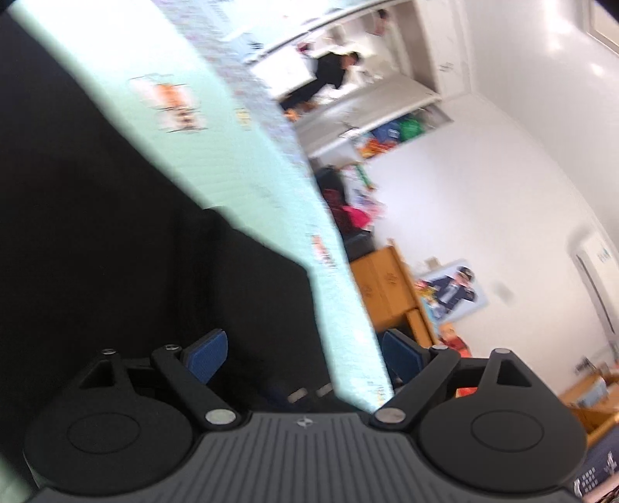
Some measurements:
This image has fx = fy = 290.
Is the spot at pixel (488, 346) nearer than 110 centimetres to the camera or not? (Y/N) N
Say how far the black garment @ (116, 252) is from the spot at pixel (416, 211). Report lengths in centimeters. 235 centimetres
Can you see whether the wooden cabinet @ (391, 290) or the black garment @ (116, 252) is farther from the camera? the wooden cabinet
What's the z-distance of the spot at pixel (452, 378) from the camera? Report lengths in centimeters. 8 centimetres
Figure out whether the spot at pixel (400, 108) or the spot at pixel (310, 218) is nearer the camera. the spot at pixel (310, 218)
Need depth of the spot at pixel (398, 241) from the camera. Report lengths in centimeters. 219 centimetres
